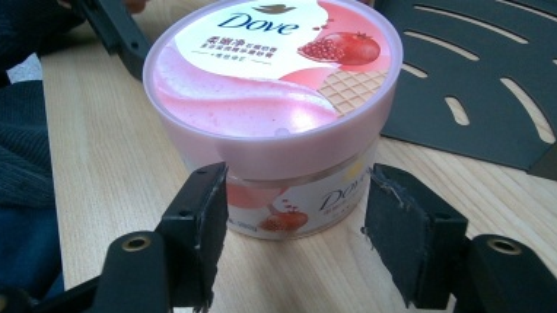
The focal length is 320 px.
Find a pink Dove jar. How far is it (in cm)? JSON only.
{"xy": [270, 76], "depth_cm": 10.9}
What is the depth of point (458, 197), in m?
0.152
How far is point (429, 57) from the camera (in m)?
0.217
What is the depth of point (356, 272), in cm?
13.5
